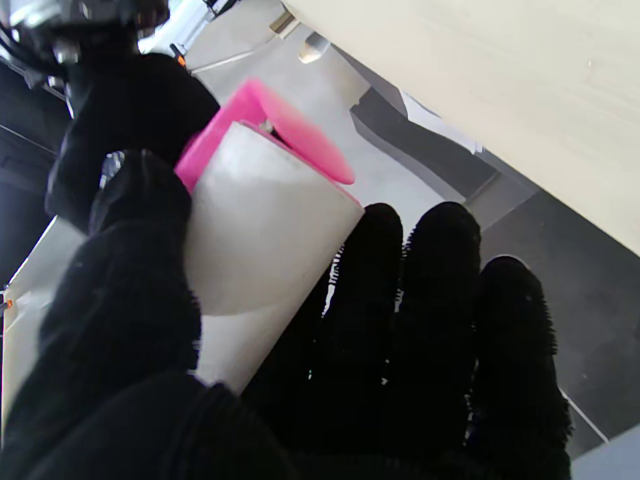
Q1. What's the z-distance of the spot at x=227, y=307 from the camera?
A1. Maybe 9.5cm.

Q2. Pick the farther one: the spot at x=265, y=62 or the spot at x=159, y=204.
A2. The spot at x=265, y=62 sits farther back.

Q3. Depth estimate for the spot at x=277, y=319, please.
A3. Its depth is about 9.9cm.

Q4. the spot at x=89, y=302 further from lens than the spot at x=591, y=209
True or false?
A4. False.

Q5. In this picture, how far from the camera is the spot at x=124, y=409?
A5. That's 5.2cm.

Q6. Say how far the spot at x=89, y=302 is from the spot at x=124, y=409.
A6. Close to 2.0cm.

